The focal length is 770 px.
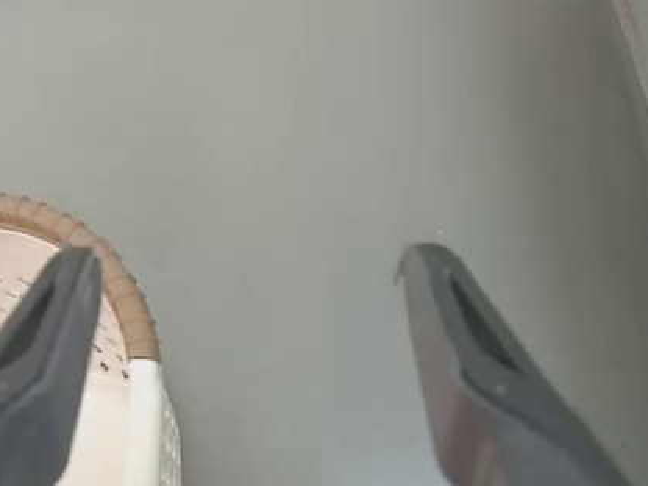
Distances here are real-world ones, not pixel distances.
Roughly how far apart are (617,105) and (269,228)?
0.19 meters

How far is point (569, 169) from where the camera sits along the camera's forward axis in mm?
392

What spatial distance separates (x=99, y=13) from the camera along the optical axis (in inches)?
17.54

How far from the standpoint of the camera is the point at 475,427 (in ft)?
0.27

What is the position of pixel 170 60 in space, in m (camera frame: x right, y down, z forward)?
(-0.088, -0.105, 0.430)

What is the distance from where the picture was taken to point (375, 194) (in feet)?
1.29

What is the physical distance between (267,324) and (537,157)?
158mm

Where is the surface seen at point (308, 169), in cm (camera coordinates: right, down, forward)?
(-0.8, -3.8, 39.8)

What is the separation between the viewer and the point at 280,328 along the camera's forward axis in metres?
0.36

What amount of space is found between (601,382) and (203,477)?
17.7 centimetres

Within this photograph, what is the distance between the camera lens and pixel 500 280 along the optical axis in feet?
1.22

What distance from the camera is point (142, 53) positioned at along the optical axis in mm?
432

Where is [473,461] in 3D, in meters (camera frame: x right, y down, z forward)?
(0.016, 0.023, 0.084)

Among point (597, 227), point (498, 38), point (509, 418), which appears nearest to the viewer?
point (509, 418)

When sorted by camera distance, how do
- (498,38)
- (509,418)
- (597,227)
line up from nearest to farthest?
(509,418)
(597,227)
(498,38)

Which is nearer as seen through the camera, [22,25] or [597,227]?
[597,227]

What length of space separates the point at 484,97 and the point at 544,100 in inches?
1.16

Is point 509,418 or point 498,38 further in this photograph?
point 498,38

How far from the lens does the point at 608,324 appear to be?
1.183ft

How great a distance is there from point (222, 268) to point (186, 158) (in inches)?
2.65

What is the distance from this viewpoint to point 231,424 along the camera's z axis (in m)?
0.35

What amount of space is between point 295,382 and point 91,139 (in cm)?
17.5
